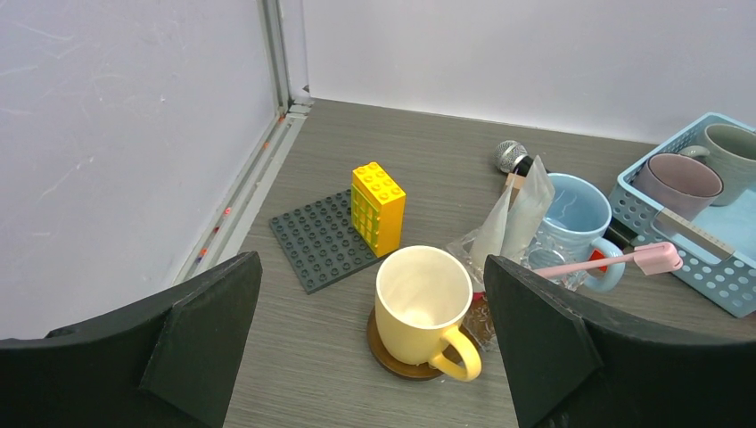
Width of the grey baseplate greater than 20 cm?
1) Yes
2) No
2)
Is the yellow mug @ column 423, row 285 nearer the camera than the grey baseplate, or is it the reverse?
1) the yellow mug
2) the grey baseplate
1)
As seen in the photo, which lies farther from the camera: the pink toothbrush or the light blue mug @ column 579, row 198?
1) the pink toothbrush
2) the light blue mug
2)
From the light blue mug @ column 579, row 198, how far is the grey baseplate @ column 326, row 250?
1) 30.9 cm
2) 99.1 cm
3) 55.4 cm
1)
